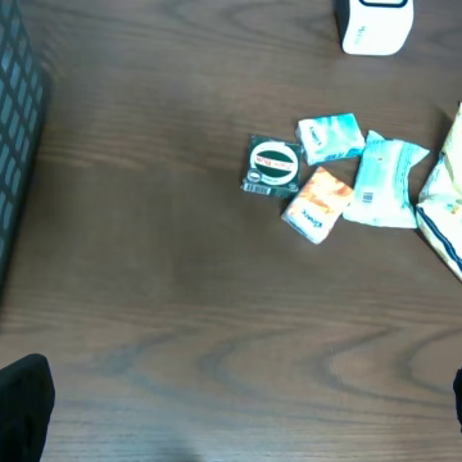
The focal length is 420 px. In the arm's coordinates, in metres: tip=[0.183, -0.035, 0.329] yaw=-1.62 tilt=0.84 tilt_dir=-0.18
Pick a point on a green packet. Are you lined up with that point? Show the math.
Green packet: pixel (271, 177)
Where the gripper would land if it went straight down: (198, 390)
Error right in the image: about 0.069 m
Error up in the image: about 0.227 m
Image right, in the arm's axes = (cos(yaw), sin(yaw)) = (cos(-1.62), sin(-1.62)) = (-0.049, -0.999)
Image up, in the arm's axes = (-sin(yaw), cos(yaw)) = (0.999, -0.049)
Move = error right * image right + error up * image up = 0.069 * (-0.049, -0.999) + 0.227 * (0.999, -0.049) = (0.223, -0.080) m
New position = tip + move = (0.183, -0.035) + (0.223, -0.080) = (0.406, -0.115) m
Distance to move = sqrt(0.223^2 + (-0.080)^2) = 0.237 m
Lined up (within 0.02 m)? 0.237 >= 0.02, so no
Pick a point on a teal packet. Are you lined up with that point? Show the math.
Teal packet: pixel (329, 134)
Where the gripper would land if it went straight down: (198, 390)
Error right in the image: about 0.137 m
Error up in the image: about 0.286 m
Image right, in the arm's axes = (cos(yaw), sin(yaw)) = (cos(-1.62), sin(-1.62)) = (-0.049, -0.999)
Image up, in the arm's axes = (-sin(yaw), cos(yaw)) = (0.999, -0.049)
Move = error right * image right + error up * image up = 0.137 * (-0.049, -0.999) + 0.286 * (0.999, -0.049) = (0.279, -0.151) m
New position = tip + move = (0.183, -0.035) + (0.279, -0.151) = (0.462, -0.186) m
Distance to move = sqrt(0.279^2 + (-0.151)^2) = 0.317 m
Lined up (within 0.02 m)? 0.317 >= 0.02, so no
